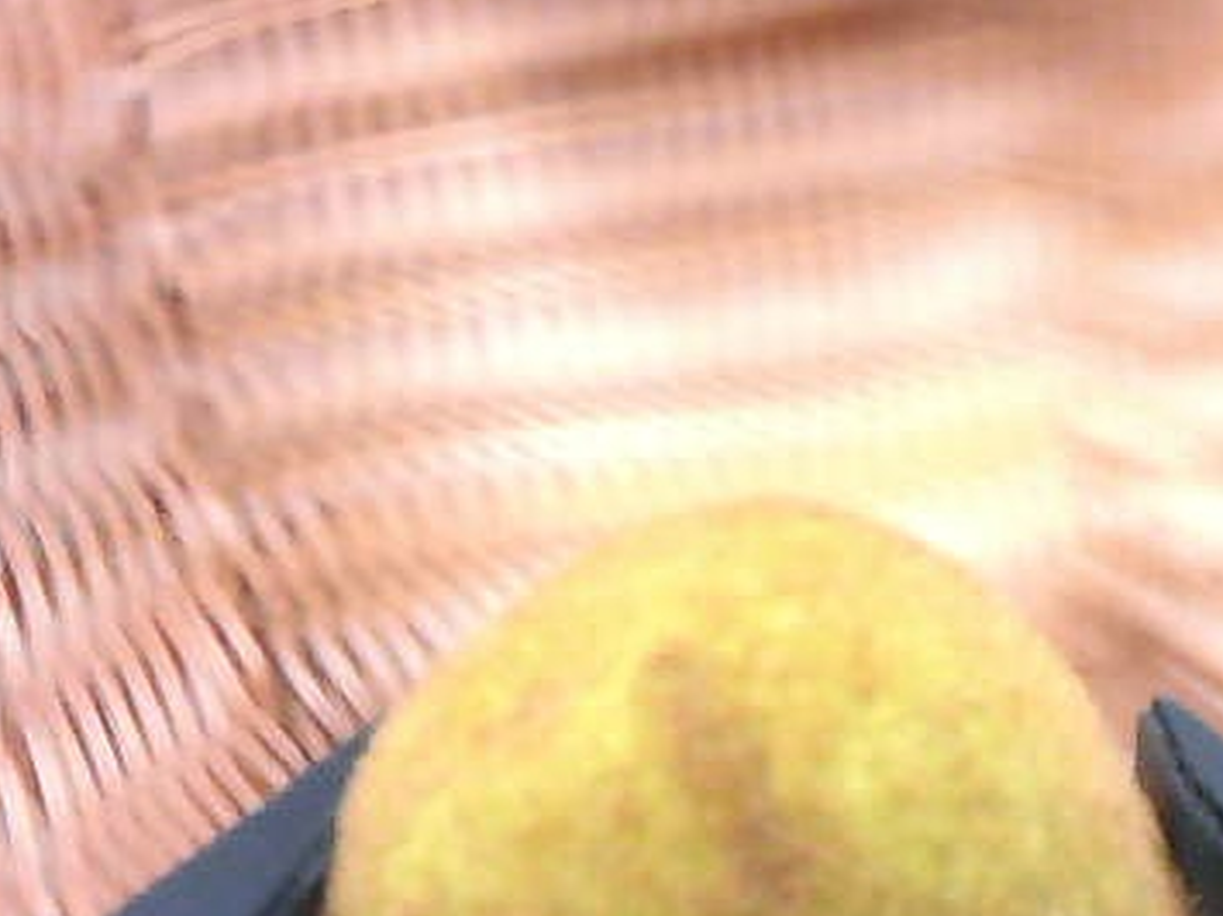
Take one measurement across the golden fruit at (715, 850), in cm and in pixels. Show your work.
Physical size ≈ 4.9 cm
Edge pixels: (335, 850), (1166, 850)
Size in pixels = 1166 - 335 = 831 px
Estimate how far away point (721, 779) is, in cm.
8.4
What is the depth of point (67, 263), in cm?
20.9
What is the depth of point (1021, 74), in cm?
22.6
